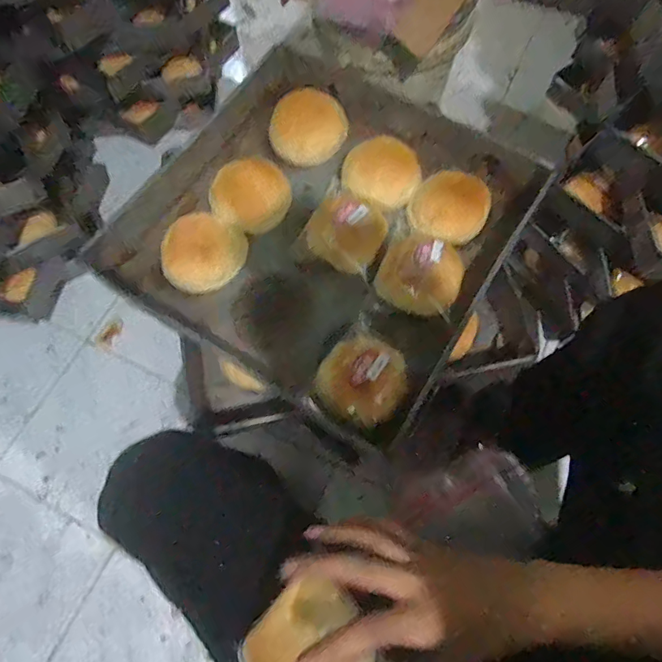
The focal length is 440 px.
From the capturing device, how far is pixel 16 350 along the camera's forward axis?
0.924 metres

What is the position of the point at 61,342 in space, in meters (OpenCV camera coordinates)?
(-0.564, 0.024, 0.931)

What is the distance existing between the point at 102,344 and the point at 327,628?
80.8cm

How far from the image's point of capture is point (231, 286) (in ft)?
1.765

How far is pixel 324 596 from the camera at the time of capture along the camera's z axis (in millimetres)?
308

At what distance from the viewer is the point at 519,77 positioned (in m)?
1.214

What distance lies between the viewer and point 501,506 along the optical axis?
478 millimetres

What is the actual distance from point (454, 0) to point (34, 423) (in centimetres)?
107.7

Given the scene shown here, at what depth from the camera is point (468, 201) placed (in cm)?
53.2

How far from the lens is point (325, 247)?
0.521 m

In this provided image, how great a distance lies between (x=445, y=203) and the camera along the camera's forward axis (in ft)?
1.765

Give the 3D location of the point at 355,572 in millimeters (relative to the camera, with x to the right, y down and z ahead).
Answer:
(17, 169, 311)

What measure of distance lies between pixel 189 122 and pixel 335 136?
0.682 m

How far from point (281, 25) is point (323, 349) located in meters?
1.172

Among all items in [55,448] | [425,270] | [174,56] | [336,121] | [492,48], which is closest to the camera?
[425,270]

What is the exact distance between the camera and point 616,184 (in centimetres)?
69.9

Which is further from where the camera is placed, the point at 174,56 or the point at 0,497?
the point at 174,56

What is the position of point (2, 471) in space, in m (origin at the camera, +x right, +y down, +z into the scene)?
(-0.615, 0.262, 0.832)

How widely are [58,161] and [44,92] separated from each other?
0.125 meters

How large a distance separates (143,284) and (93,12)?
70.6 cm

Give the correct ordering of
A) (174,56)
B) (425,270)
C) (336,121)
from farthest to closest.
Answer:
(174,56)
(336,121)
(425,270)

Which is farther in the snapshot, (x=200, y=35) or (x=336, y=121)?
(x=200, y=35)

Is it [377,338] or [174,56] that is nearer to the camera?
[377,338]
